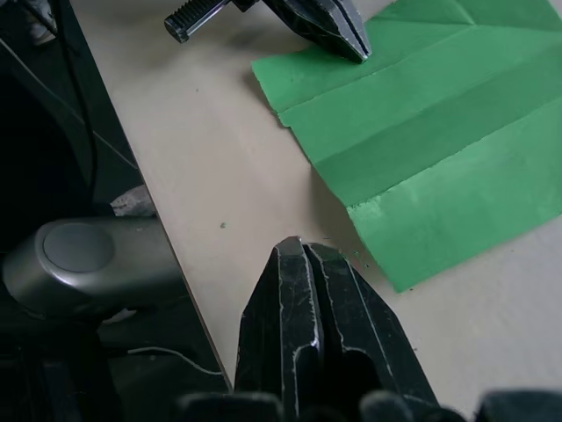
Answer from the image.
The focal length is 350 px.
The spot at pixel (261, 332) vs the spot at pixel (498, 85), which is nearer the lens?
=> the spot at pixel (261, 332)
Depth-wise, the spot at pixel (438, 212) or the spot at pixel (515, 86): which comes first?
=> the spot at pixel (438, 212)
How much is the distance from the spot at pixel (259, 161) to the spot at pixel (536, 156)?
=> 11.7 cm
